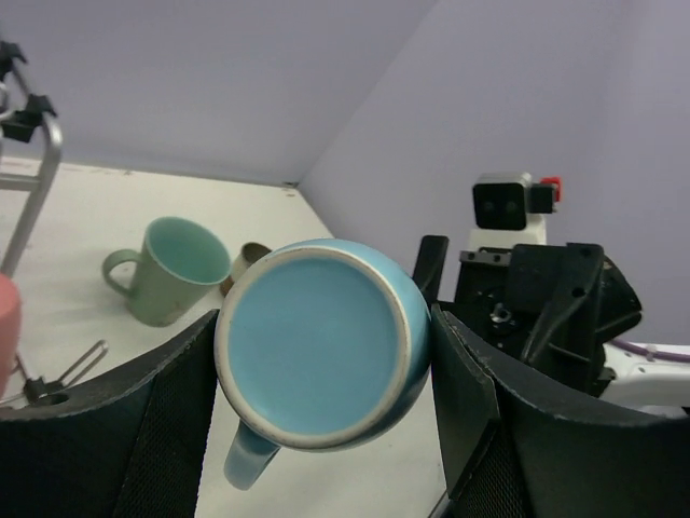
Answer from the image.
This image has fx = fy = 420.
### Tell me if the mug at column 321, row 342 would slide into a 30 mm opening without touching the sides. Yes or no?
No.

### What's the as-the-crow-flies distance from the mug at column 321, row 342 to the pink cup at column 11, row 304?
273 mm.

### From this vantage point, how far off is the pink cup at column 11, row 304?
280 mm.

